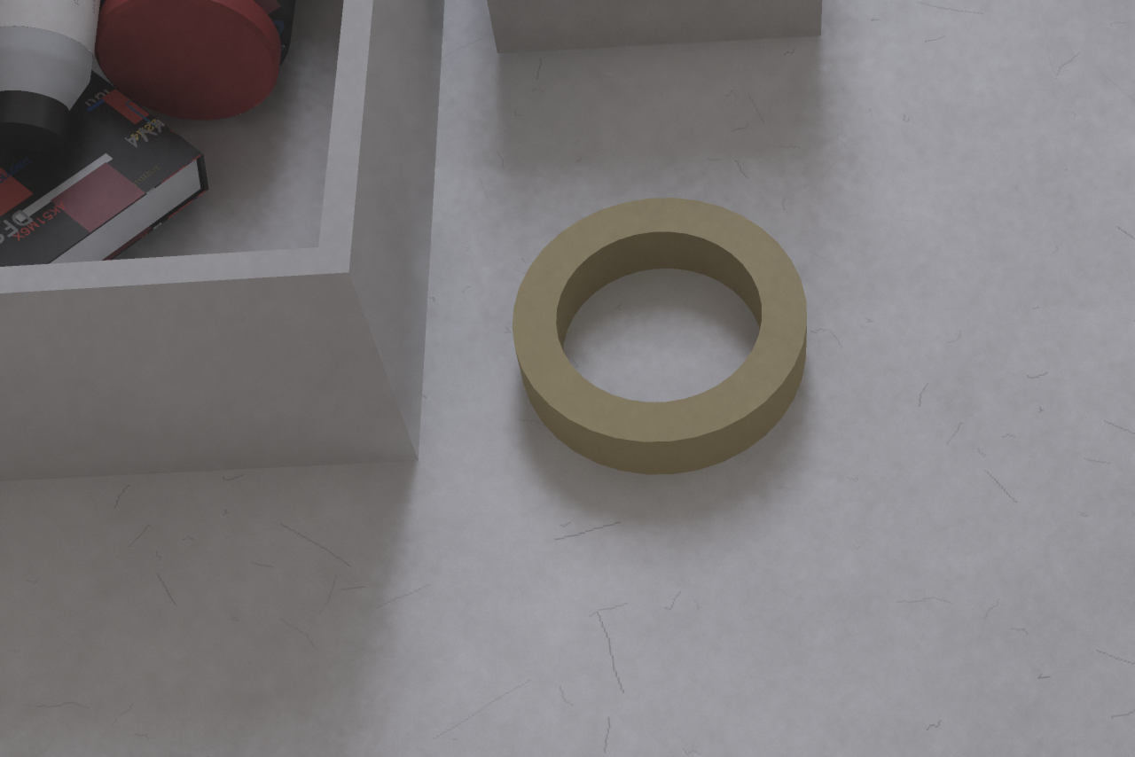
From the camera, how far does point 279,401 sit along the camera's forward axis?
1.899ft

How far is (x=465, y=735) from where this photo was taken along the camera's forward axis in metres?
0.555

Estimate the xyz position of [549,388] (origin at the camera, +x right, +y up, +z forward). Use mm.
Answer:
(-7, -4, 596)

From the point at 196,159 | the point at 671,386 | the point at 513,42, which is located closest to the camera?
the point at 671,386

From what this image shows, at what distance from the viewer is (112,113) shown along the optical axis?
671 mm

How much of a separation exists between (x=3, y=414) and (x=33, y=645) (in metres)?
0.083

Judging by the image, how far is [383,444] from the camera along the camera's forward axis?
1.982 feet

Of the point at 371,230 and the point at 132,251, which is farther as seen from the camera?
the point at 132,251

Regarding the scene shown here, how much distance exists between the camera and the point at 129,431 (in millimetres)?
596

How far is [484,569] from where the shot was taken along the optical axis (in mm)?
587

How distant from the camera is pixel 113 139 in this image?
66.3cm

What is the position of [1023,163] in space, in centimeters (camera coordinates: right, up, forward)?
(18.2, 8.6, 65.8)

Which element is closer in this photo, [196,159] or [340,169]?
[340,169]

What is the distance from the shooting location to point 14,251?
62.8 cm

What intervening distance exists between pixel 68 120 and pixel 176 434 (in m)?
0.155

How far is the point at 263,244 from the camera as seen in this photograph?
673 mm

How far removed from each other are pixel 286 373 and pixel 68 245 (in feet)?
0.416

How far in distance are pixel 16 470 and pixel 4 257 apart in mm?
81

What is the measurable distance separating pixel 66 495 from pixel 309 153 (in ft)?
0.579

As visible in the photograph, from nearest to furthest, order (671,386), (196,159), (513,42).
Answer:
(671,386) → (196,159) → (513,42)

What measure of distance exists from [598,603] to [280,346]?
0.141 meters

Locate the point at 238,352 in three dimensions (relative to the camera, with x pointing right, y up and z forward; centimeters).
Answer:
(-11.0, 0.9, 55.2)
